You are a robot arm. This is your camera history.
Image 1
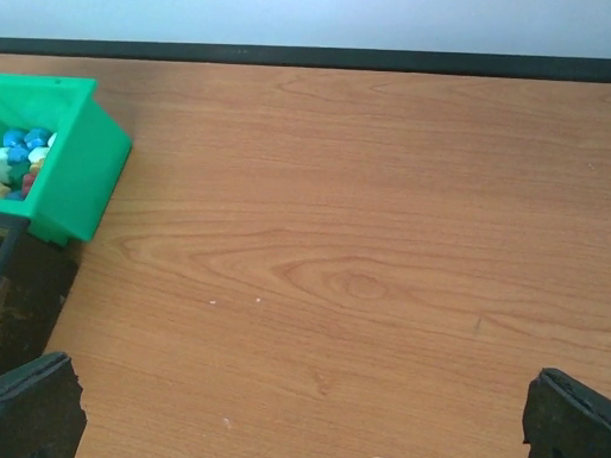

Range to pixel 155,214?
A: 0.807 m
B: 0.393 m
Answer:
B
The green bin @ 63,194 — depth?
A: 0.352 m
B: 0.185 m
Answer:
A
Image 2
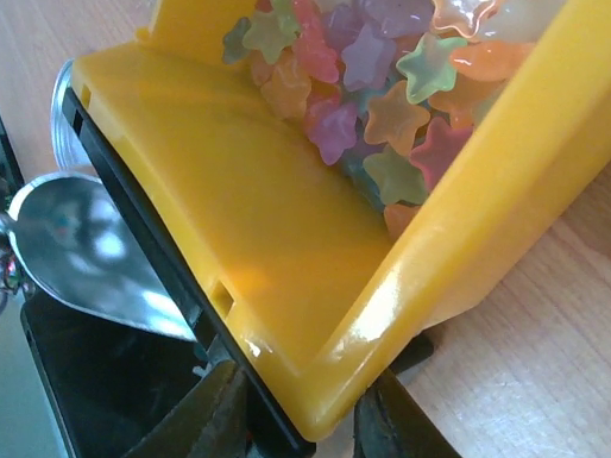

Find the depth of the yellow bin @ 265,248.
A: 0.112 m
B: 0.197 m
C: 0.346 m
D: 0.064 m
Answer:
A
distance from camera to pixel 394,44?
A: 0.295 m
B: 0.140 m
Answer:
B
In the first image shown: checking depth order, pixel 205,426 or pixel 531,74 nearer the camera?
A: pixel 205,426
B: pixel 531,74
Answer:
A
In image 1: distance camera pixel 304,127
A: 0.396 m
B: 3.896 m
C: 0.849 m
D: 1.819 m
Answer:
A
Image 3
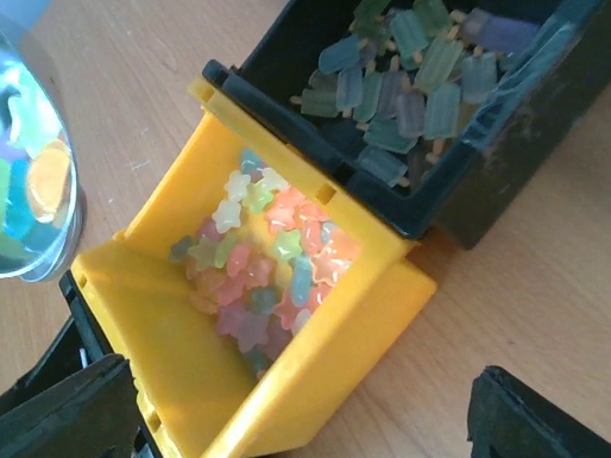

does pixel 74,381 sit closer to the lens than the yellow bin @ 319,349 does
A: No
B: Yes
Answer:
B
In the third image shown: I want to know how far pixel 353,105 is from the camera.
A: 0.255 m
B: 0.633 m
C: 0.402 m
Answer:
A
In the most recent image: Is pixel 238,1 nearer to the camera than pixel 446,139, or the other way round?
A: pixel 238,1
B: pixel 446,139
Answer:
B
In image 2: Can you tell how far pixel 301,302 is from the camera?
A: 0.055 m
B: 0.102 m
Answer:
B
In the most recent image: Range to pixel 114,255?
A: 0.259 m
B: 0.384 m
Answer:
A
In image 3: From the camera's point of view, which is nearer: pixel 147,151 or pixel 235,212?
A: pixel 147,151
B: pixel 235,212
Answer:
B
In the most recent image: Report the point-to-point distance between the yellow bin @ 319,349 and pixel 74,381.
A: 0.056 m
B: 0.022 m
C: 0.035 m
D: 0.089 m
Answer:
D
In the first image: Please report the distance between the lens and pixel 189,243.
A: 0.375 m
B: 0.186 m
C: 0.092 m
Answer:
A
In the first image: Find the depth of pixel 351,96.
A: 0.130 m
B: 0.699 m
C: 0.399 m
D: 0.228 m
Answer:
C
